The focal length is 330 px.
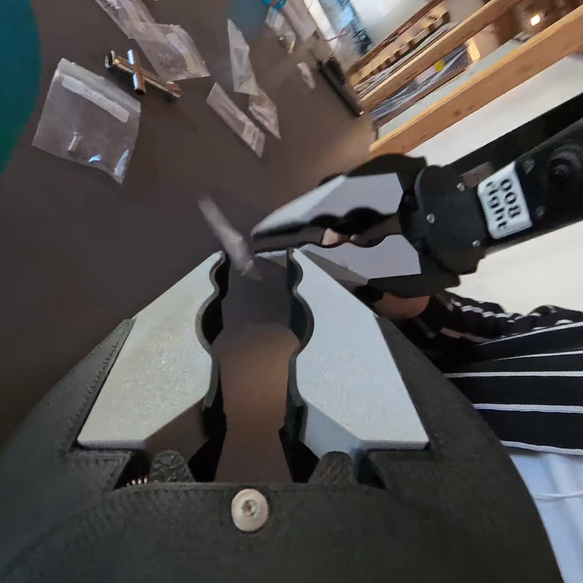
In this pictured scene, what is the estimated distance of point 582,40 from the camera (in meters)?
2.101

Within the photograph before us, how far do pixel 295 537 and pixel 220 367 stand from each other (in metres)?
0.120

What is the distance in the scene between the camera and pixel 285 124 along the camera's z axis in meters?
0.357

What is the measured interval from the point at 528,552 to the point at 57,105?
0.204 meters

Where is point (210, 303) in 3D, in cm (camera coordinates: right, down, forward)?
(-2.6, 0.3, 9.9)

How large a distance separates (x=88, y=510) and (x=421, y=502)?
5.4 centimetres

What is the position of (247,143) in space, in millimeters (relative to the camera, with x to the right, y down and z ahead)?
(-40, -128, 271)

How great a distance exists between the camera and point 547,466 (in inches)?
8.17

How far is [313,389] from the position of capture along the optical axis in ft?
0.247

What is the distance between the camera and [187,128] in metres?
0.210

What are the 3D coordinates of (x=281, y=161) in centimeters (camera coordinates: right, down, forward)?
(-1.3, -12.8, 31.5)

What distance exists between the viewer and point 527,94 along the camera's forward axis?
486.1cm

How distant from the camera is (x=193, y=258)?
6.82 inches

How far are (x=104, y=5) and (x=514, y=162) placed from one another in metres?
0.263

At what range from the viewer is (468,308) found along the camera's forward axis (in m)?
0.325

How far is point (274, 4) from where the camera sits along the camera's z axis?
1.572 feet
